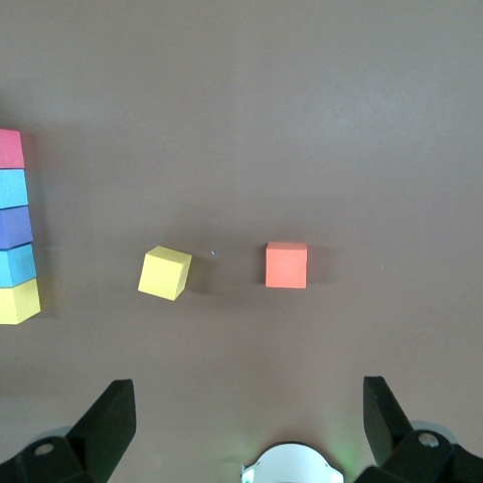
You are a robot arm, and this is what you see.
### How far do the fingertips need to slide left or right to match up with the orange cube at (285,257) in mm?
right by 30 mm

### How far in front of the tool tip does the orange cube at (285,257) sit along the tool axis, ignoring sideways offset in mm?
approx. 429 mm

